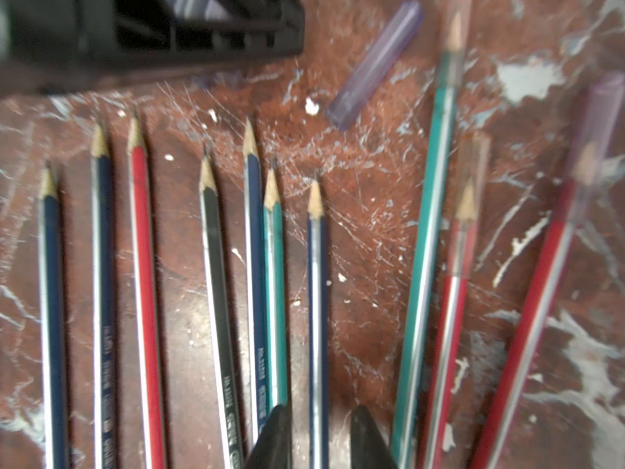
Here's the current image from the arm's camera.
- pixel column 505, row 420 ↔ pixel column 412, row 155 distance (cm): 9
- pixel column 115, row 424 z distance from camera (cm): 13
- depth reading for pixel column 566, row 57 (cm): 11
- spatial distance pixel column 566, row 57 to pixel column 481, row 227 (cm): 6
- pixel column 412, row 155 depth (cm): 12
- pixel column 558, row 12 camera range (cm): 11
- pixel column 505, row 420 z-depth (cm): 10
